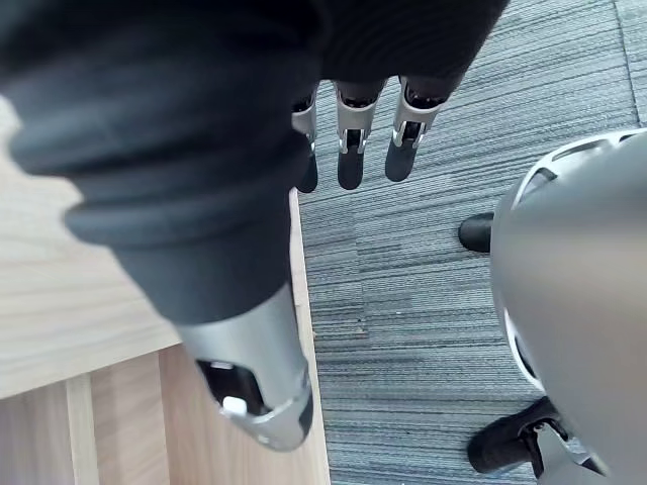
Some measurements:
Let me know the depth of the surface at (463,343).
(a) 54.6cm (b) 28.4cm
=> a
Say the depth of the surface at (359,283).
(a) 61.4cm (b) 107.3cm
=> a
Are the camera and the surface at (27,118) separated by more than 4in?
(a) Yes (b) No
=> b
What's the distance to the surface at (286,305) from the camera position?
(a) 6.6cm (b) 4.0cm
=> a
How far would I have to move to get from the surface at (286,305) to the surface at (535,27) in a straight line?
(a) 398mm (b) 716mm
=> b
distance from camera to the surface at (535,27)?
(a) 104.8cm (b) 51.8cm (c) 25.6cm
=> b
